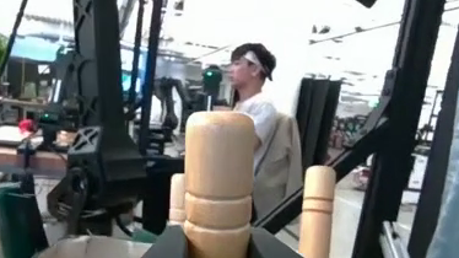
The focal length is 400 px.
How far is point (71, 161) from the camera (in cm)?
42.9
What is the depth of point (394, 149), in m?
0.49
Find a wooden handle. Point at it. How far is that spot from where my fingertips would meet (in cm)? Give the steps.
Where the fingertips would meet: at (215, 252), depth ≈ 11.0 cm
Wooden handle: at (320, 175), depth ≈ 22.7 cm
Forward = object depth - fingertip depth = 22.7 - 11.0 = 11.7 cm
Right of the fingertips ≈ 7.1 cm
Down from the fingertips ≈ -2.3 cm
Straight-line distance = √(forward² + right² + down²) = √(11.7² + 7.1² + (-2.3)²) = 13.9 cm
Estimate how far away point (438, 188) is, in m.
1.89
